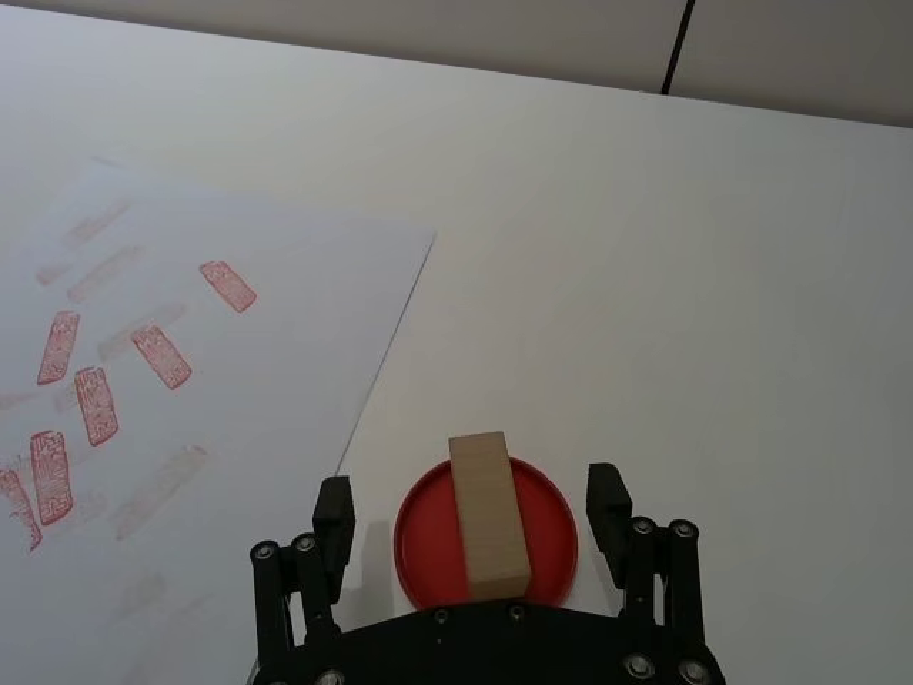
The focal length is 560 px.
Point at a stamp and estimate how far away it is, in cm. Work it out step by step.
Position in the image: (482, 513)
Edges: (459, 521), (520, 512)
Apparent size = √((520 − 459)² + (521 − 512)²) = 62 px
True size ≈ 1.8 cm
Depth = focal length × true size ÷ apparent size = 560 × 1.8 ÷ 62 = 16.3 cm
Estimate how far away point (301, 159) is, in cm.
31.1
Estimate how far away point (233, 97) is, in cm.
34.3
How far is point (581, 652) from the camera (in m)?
0.105
